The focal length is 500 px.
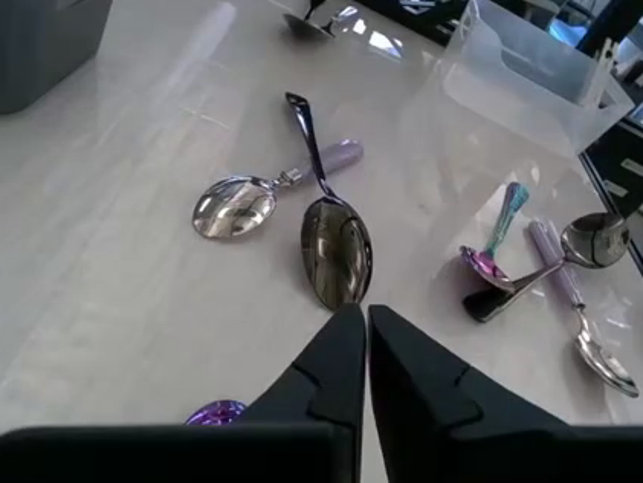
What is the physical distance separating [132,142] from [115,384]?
0.476 ft

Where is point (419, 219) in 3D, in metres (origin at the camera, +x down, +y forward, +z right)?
(-0.015, 0.341, 0.067)

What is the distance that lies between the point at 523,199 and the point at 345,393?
41.1 cm

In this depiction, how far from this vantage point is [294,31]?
477mm

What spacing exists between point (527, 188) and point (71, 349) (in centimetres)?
40.5

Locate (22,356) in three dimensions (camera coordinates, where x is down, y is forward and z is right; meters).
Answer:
(0.039, 0.168, -0.103)

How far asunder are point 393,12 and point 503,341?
1.633ft

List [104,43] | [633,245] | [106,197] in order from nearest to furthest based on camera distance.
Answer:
[106,197]
[104,43]
[633,245]

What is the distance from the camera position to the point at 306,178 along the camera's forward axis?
1.032 ft

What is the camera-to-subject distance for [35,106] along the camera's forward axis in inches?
10.16

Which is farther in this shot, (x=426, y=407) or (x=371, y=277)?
(x=371, y=277)

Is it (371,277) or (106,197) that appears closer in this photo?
(106,197)

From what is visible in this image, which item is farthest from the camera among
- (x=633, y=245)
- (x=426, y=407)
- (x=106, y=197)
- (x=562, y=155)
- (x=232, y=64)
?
(x=562, y=155)

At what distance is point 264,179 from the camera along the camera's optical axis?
298 millimetres

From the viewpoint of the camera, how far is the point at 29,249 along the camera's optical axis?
0.648ft

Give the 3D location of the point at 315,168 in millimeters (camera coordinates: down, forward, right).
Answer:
(-47, 324, -4)

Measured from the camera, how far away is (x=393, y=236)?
0.314 metres

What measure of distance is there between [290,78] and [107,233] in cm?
23.9

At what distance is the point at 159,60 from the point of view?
34.1 centimetres

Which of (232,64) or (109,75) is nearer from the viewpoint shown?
(109,75)

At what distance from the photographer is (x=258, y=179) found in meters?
0.293

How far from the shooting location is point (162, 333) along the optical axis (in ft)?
0.648
